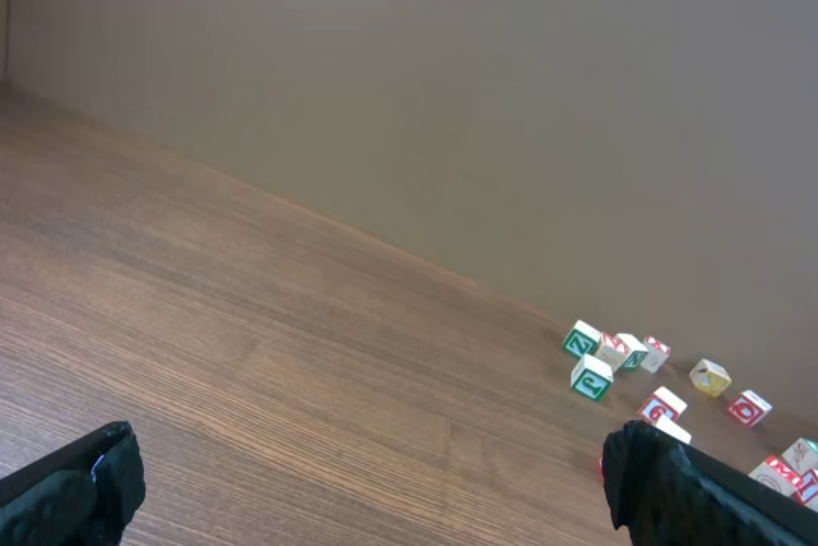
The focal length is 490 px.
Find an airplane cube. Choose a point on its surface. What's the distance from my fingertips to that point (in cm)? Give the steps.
Where the fingertips would meet: at (376, 448), depth ≈ 9.5 cm
Airplane cube: at (590, 384), depth ≈ 49.5 cm
Ahead = object depth - fingertip depth = 49.5 - 9.5 = 40.0 cm
Right of the fingertips ≈ 21.1 cm
Down from the fingertips ≈ 7.7 cm
Total distance = √(ahead² + right² + down²) = √(40.0² + 21.1² + 7.7²) = 45.9 cm
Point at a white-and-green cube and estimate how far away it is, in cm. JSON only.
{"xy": [580, 343], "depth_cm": 56.3}
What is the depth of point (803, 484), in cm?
45.4
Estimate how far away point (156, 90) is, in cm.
60.2
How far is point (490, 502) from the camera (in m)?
0.33
